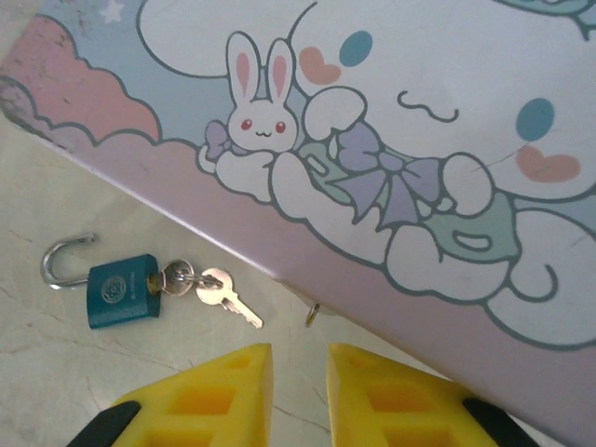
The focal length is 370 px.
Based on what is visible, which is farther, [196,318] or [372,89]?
[196,318]

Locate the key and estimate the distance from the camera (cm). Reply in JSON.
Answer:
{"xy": [171, 276], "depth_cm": 14.4}

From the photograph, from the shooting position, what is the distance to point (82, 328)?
14.6 centimetres

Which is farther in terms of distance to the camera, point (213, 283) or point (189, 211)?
point (213, 283)

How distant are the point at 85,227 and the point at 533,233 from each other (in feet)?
0.526

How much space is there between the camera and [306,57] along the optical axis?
6.8 centimetres

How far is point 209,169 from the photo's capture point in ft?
0.224

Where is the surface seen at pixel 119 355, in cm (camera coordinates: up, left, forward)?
(-5.1, 6.8, 14.1)

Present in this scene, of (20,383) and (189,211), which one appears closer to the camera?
(189,211)

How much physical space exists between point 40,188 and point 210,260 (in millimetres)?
88

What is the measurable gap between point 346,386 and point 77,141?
0.073 m

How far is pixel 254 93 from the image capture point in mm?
70

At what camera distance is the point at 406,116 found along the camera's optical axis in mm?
62

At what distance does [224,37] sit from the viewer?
0.241ft

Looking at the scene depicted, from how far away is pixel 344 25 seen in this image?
67 mm

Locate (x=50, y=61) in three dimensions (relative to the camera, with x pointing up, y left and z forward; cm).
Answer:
(3.6, 5.4, 8.1)

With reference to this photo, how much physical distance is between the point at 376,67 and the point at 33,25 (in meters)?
0.079

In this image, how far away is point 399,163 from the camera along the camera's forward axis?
0.202 ft
